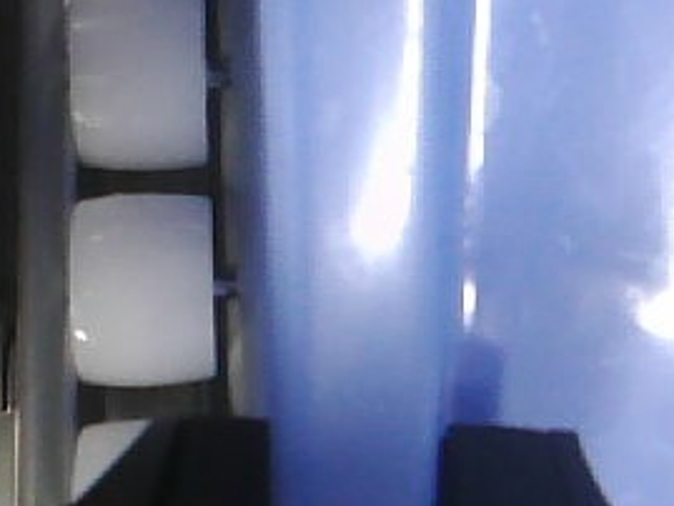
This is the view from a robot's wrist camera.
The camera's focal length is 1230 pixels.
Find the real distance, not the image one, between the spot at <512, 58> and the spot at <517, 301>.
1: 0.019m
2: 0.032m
2
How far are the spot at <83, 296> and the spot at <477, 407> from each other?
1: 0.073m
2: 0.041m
1
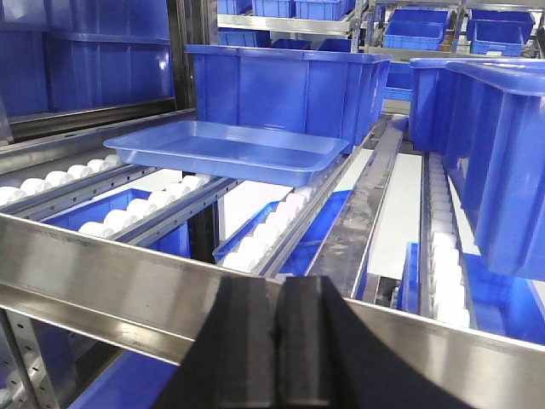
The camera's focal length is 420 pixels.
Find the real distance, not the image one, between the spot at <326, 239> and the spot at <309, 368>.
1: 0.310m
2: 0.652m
1
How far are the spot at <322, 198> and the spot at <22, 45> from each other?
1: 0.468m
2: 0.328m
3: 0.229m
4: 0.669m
4
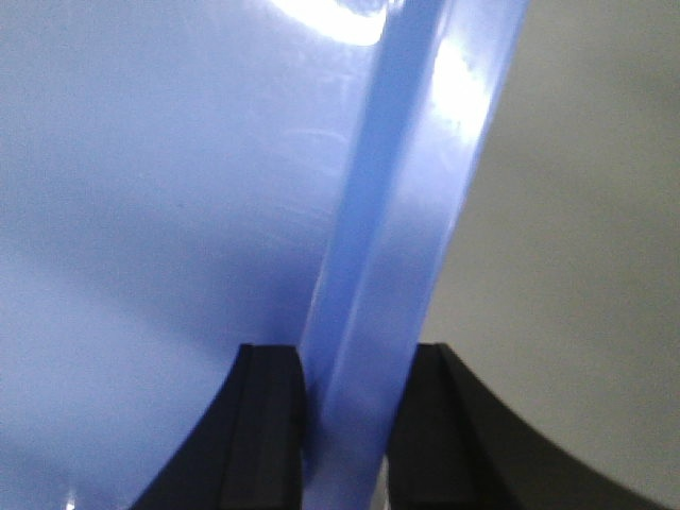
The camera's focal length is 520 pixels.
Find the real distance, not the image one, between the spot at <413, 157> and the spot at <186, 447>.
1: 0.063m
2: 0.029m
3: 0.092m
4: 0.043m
1
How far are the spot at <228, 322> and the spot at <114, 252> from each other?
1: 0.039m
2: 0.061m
1
